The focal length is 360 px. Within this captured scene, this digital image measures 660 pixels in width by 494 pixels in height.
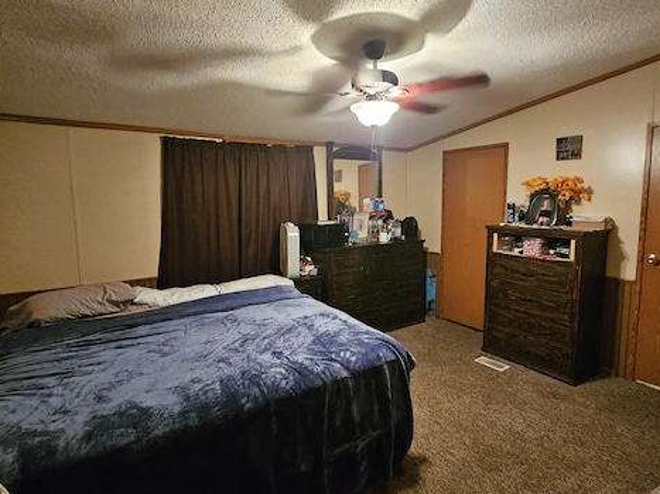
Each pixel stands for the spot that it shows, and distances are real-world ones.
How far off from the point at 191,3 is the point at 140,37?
16.5 inches

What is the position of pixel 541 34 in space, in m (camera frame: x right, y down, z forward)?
(1.28, -1.29, 2.14)

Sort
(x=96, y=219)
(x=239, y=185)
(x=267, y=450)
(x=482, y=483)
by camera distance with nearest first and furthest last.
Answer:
(x=267, y=450) < (x=482, y=483) < (x=96, y=219) < (x=239, y=185)

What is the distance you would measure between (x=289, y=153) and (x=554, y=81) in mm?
2487

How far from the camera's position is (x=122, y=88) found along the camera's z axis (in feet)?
8.01

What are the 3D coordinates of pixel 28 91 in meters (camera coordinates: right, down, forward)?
(-1.93, -1.01, 2.34)

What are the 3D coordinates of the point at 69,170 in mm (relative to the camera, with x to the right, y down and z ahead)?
(-2067, -618, 2910)

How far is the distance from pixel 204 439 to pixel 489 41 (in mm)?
2598

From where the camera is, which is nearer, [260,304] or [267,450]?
[267,450]

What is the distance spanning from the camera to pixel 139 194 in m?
3.20

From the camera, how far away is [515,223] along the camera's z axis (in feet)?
11.1

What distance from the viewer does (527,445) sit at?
2.19 meters

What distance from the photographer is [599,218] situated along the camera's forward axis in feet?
9.73

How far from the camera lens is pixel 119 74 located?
2.25 m

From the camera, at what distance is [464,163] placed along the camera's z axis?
4075mm

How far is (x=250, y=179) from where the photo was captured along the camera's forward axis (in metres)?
3.63

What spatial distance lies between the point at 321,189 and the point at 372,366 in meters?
2.61

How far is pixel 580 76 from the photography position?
287 cm

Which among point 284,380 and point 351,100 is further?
point 351,100

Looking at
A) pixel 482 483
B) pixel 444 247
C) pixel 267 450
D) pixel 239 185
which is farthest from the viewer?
pixel 444 247

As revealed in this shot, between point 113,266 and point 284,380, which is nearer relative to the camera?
point 284,380

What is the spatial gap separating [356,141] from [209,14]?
8.68 ft

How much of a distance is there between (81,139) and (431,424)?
3.40 metres
